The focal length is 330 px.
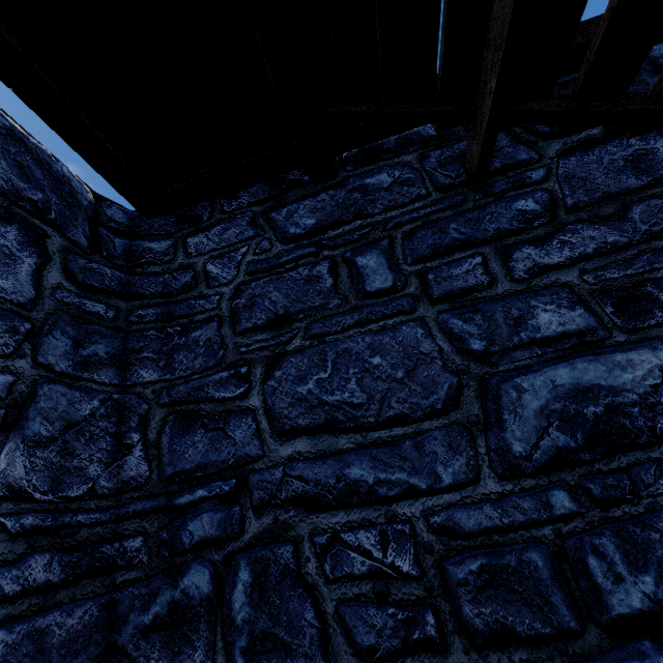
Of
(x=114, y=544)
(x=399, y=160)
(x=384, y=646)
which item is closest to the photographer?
(x=384, y=646)

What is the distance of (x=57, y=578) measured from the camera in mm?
1688

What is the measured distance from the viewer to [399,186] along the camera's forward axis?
104 inches

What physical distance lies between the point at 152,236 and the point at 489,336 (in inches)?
113

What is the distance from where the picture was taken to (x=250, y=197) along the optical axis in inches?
116

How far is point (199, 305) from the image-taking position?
2.62 metres

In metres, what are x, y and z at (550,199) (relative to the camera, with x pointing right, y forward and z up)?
(1.53, 2.32, 0.92)

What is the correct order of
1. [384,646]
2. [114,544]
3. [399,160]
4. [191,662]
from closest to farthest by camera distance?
[384,646] < [191,662] < [114,544] < [399,160]

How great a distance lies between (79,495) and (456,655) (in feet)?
6.97

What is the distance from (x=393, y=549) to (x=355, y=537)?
202mm

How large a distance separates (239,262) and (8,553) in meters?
2.11

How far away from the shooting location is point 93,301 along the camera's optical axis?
7.91 feet

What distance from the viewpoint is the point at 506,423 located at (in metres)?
1.85

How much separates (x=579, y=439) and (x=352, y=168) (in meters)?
2.51

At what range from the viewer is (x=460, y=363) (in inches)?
79.7

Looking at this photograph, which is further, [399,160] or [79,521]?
[399,160]

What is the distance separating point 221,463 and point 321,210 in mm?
2027

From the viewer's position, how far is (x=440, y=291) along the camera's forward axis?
223 cm

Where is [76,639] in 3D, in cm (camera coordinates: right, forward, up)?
(-128, 166, -154)

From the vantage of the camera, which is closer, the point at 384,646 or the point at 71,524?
the point at 384,646

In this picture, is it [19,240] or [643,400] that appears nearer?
[643,400]

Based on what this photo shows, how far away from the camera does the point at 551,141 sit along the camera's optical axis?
98.4 inches

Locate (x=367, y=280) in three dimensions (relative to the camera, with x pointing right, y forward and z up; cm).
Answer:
(26, 238, 37)
